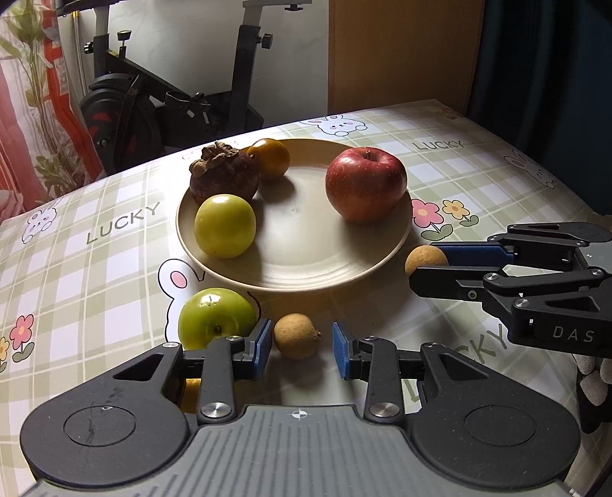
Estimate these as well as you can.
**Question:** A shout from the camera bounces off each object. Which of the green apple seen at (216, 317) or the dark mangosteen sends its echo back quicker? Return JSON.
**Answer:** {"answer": "the green apple"}

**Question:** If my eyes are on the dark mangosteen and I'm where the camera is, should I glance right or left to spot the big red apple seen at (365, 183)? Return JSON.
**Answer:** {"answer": "right"}

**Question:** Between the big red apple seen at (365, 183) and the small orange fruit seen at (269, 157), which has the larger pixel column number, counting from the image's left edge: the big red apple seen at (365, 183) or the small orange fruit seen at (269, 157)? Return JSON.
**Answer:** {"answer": "the big red apple"}

